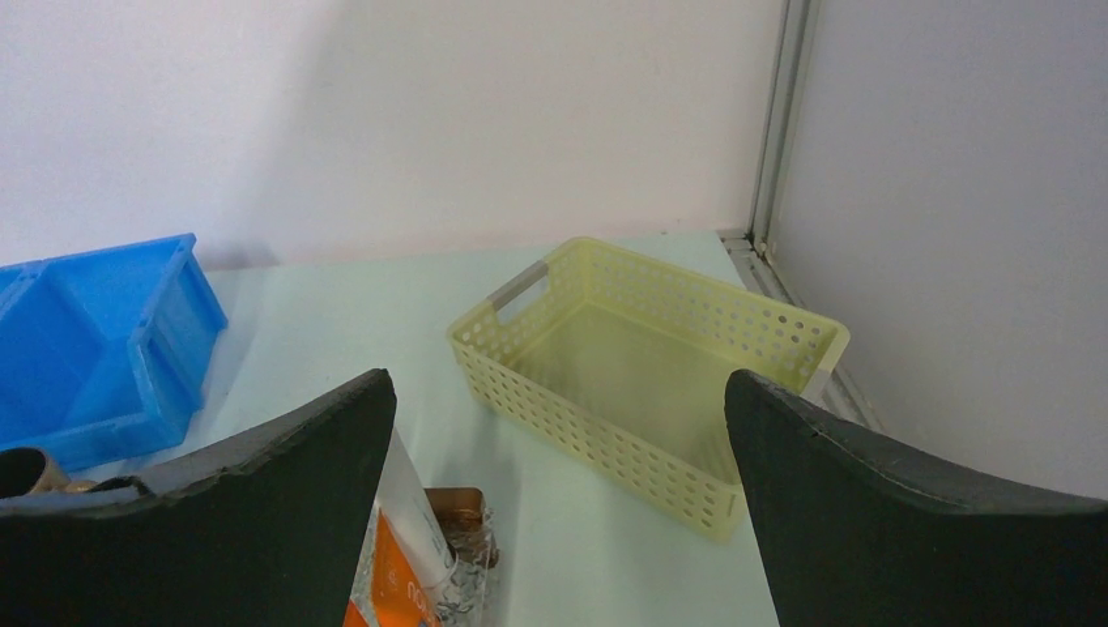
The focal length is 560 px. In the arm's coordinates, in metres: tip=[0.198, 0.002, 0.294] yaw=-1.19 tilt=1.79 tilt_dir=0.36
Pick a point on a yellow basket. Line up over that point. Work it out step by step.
Yellow basket: pixel (601, 346)
Where the gripper would land: below the picture
Gap right in the picture ≈ 0.018 m
Gap up in the picture ≈ 0.329 m
Picture right, in the arm's axes = (cos(yaw), sin(yaw)) = (cos(-1.19), sin(-1.19)) = (0.372, -0.928)
Picture up, in the arm's axes = (-sin(yaw), cos(yaw)) = (0.928, 0.372)
Move = gap right * picture right + gap up * picture up = 0.018 * (0.372, -0.928) + 0.329 * (0.928, 0.372) = (0.312, 0.106) m
Target = tip + move = (0.198, 0.002) + (0.312, 0.106) = (0.510, 0.108) m
Length of the move = sqrt(0.312^2 + 0.106^2) = 0.330 m
Lined up before the move (within 0.02 m)? 0.330 >= 0.02, so no
